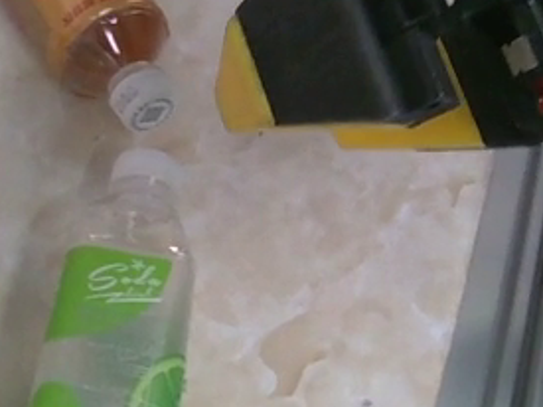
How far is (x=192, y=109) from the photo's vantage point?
1.434 ft

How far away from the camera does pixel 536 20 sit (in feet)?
0.70

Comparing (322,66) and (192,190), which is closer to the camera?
(322,66)

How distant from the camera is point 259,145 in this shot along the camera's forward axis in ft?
1.43

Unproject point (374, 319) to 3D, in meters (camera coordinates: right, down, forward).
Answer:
(0.051, 0.057, 0.393)

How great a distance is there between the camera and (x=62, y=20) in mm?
380

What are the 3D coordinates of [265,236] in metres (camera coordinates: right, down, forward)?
(-0.003, 0.017, 0.403)

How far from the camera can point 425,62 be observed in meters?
0.20

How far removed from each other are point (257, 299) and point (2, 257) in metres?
0.12

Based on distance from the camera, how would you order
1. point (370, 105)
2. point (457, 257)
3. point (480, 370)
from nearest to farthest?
1. point (370, 105)
2. point (480, 370)
3. point (457, 257)

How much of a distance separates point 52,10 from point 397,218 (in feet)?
0.70

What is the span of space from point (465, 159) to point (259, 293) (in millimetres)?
165

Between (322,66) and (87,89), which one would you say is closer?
(322,66)

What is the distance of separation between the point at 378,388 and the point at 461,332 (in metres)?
0.06

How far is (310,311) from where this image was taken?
0.39 m

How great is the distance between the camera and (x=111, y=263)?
306 mm

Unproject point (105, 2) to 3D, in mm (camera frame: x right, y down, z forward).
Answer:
(-82, -99, 378)

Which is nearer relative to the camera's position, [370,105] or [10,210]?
[370,105]

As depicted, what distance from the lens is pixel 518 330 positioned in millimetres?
416

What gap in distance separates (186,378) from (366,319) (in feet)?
0.32

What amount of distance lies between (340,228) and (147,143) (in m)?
0.11

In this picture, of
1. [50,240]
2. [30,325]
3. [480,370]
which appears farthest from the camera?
[480,370]

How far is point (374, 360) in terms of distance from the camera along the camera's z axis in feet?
1.25
